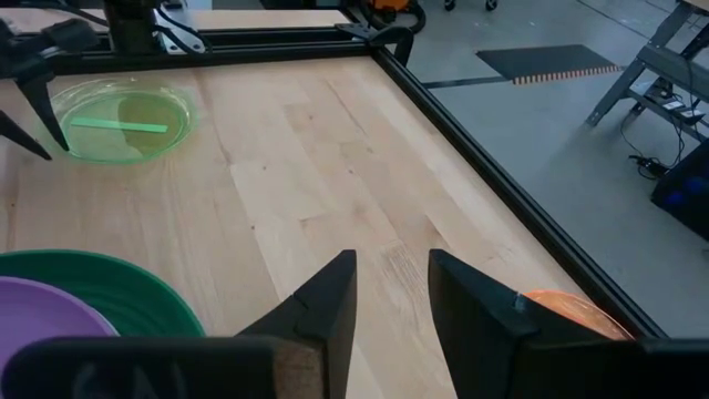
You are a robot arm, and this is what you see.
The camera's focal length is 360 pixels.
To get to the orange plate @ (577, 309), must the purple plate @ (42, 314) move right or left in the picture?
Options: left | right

right

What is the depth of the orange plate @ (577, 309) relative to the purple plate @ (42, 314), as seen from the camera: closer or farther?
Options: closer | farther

farther

